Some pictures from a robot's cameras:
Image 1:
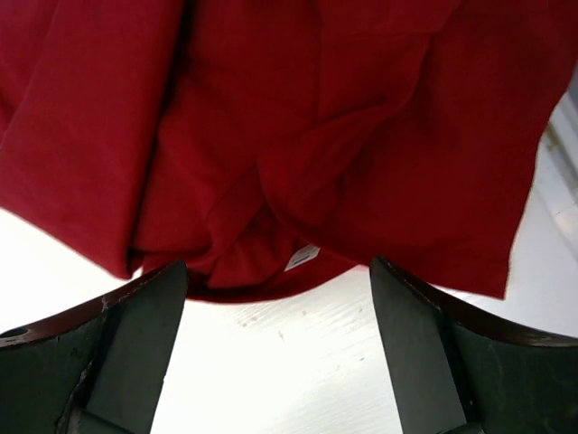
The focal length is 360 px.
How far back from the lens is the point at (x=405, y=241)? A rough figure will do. about 229 mm
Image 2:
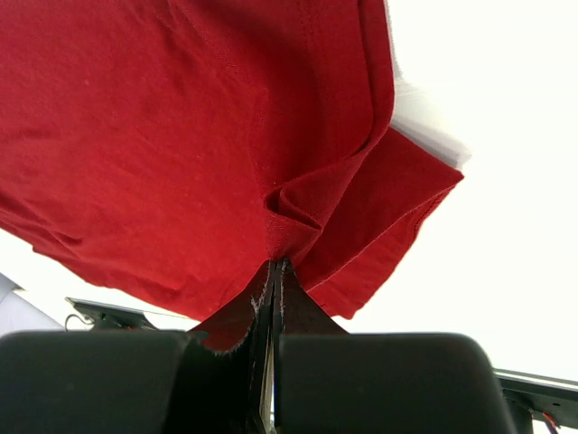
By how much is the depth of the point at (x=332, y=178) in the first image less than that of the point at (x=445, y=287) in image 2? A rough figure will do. 75 mm
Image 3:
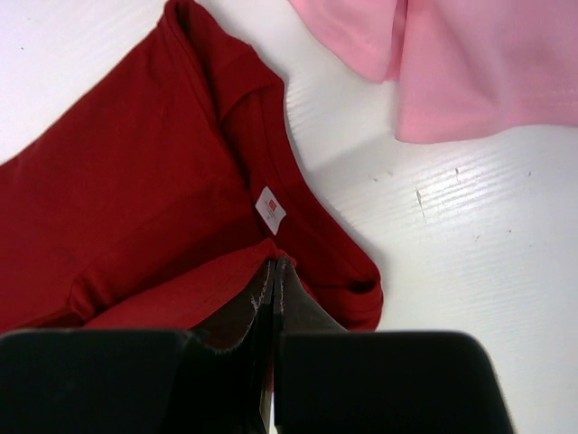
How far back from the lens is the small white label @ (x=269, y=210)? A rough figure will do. about 240 mm
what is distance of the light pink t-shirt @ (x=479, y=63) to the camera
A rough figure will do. about 168 mm
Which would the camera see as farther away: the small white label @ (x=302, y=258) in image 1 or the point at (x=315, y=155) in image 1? the small white label @ (x=302, y=258) in image 1
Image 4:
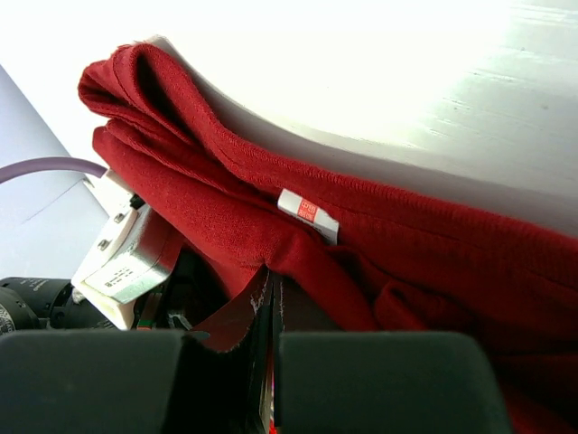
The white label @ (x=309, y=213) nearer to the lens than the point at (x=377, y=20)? nope
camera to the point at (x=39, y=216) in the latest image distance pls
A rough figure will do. about 664 mm
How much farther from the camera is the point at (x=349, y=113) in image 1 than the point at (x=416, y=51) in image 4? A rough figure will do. 119 mm
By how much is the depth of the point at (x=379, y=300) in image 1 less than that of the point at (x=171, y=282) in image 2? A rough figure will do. 257 mm
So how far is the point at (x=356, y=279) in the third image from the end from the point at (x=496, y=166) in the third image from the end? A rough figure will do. about 126 mm
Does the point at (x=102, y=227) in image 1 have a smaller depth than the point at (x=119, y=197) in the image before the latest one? yep
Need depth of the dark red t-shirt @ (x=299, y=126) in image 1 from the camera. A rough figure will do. about 189 mm
